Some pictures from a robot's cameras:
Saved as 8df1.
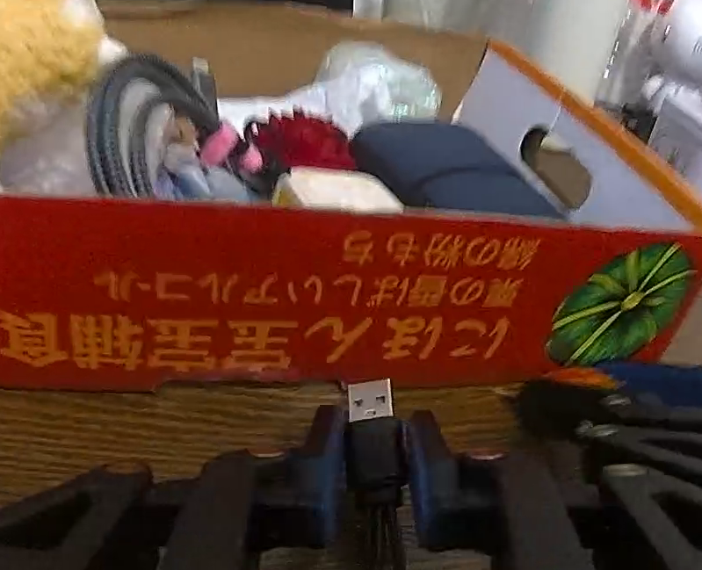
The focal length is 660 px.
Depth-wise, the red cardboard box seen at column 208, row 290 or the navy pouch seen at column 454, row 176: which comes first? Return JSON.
{"result": "red cardboard box"}

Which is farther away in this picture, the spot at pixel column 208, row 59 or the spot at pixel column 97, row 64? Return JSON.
{"result": "spot at pixel column 208, row 59"}

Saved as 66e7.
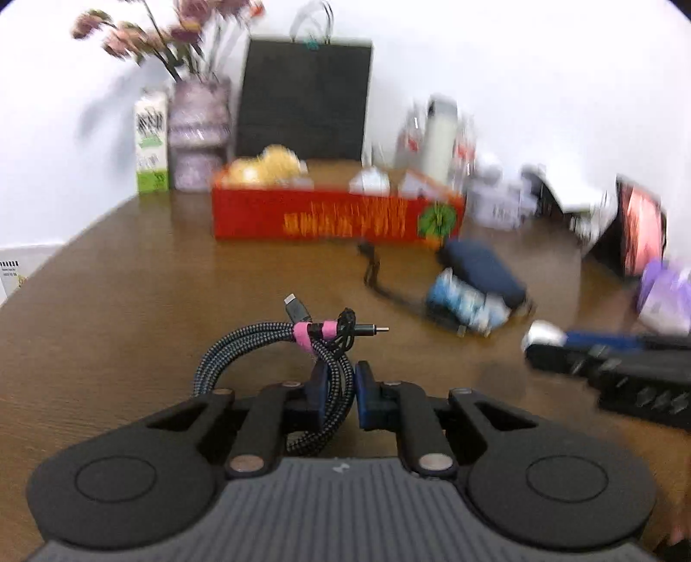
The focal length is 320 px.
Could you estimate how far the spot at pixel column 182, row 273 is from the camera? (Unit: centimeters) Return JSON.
{"result_cm": 29.7}

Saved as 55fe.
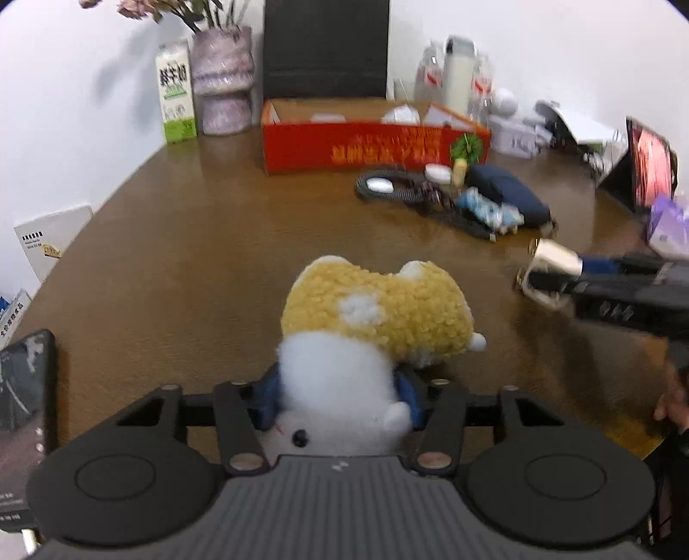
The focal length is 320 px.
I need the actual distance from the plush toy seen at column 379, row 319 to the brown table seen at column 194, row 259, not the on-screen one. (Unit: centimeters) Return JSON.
{"result_cm": 20.3}

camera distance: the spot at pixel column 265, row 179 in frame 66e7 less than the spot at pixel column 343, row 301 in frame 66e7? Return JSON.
{"result": false}

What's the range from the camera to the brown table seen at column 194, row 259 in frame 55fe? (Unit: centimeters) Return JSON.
{"result_cm": 26.2}

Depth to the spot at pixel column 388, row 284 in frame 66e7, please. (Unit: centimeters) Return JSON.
{"result_cm": 31.7}

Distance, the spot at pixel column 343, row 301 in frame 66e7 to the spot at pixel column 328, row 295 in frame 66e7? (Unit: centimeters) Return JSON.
{"result_cm": 1.5}

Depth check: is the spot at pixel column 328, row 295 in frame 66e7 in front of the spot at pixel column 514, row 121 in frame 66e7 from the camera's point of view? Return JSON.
{"result": true}

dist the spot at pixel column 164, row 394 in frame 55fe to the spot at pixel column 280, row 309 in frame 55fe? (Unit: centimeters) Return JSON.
{"result_cm": 13.7}

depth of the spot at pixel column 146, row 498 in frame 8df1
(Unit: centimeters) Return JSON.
{"result_cm": 8.8}

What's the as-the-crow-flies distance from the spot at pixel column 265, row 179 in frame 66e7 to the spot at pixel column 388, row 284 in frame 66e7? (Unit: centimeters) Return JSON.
{"result_cm": 22.1}

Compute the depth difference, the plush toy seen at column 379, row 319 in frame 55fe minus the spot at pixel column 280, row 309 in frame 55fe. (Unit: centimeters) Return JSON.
{"result_cm": -9.5}

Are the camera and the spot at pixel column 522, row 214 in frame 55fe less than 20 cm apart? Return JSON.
{"result": false}

